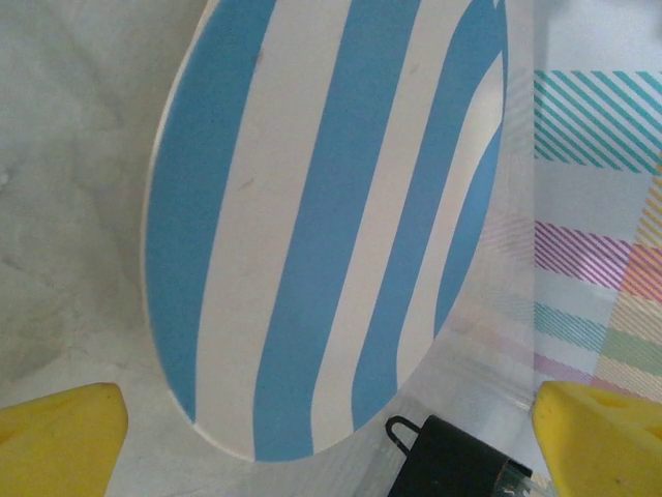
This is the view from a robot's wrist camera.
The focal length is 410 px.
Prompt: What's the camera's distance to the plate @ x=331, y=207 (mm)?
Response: roughly 144 millimetres

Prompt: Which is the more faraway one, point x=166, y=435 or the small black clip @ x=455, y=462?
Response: the small black clip @ x=455, y=462

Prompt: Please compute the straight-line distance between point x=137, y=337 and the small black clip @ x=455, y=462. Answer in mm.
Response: roughly 207 millimetres

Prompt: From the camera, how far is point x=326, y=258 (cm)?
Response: roughly 15 centimetres

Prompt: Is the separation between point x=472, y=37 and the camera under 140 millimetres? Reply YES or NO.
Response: NO

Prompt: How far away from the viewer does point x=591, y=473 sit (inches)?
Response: roughly 3 inches

